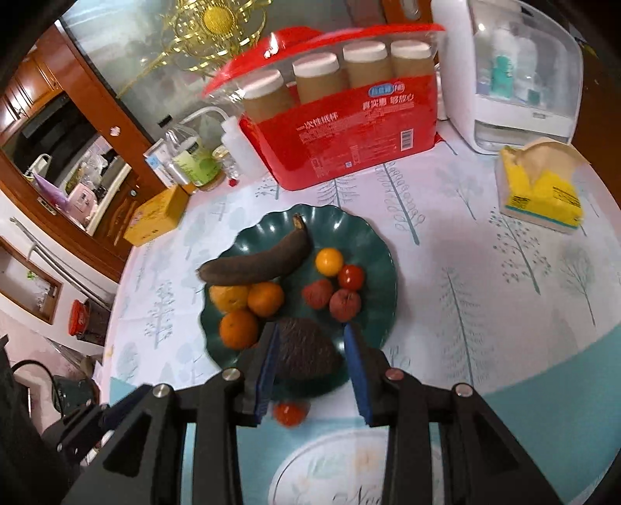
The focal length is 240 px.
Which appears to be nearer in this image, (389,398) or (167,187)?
(389,398)

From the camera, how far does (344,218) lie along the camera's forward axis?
282 mm

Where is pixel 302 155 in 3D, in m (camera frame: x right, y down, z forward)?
(-0.013, -0.153, 0.299)

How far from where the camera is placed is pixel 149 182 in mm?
546

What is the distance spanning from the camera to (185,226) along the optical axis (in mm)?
437

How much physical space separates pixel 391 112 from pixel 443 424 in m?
0.326

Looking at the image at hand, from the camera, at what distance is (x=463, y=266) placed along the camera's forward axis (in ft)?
0.745

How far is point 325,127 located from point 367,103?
0.209ft

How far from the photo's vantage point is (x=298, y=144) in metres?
0.280

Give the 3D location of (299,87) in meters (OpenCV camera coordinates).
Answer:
(-0.014, -0.208, 0.217)

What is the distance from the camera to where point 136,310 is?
14.69 inches

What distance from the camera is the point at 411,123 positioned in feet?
0.886

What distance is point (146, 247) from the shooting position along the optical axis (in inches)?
18.36

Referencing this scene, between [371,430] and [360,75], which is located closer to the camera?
[371,430]

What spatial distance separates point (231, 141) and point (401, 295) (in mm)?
364

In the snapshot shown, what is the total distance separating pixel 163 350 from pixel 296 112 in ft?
1.265

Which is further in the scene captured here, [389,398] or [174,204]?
[174,204]
